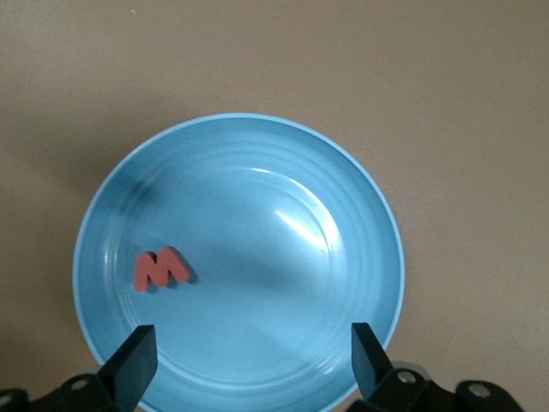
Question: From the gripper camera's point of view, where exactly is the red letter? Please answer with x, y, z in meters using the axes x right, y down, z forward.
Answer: (-0.072, 0.039, 0.208)

